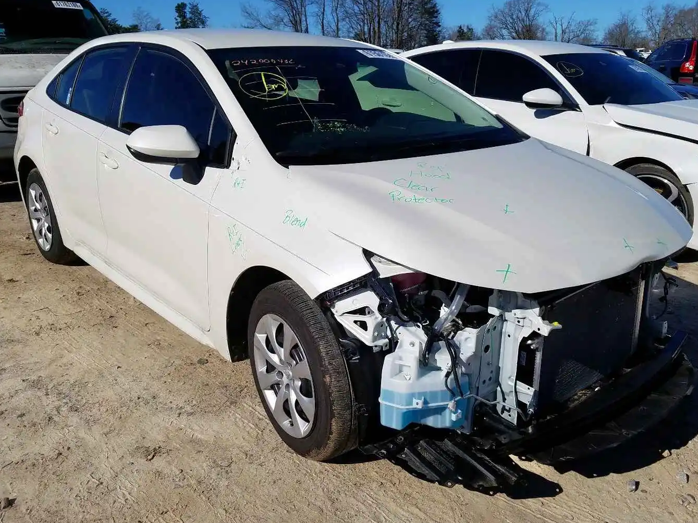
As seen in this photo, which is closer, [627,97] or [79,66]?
[79,66]

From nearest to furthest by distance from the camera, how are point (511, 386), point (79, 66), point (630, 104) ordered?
point (511, 386), point (79, 66), point (630, 104)

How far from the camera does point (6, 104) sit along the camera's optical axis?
22.9 ft

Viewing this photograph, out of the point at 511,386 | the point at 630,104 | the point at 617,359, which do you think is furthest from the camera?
the point at 630,104

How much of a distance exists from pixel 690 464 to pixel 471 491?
0.99m

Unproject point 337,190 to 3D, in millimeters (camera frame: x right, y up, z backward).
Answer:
(-45, 282, -2691)

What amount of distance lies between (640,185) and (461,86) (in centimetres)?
357

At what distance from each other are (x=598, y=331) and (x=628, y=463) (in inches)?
24.8

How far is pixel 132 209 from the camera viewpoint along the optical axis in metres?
3.69

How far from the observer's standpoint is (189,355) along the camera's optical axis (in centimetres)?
391

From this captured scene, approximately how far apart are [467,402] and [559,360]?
0.45 m

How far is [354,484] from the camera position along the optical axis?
2.80 meters

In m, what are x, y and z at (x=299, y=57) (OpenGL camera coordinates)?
(-0.26, 1.09, -3.62)

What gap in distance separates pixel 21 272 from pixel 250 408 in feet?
9.35

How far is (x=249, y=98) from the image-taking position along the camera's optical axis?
3.20 meters

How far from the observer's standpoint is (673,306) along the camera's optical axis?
4.42 meters

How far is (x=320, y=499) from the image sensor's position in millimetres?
2714

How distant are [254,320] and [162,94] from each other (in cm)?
145

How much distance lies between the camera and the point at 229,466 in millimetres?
2910

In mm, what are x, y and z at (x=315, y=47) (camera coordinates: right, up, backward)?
(-186, 1196, -3776)

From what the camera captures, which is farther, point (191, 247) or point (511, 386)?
point (191, 247)

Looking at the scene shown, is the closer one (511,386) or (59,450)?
(511,386)

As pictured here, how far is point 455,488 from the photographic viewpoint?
109 inches
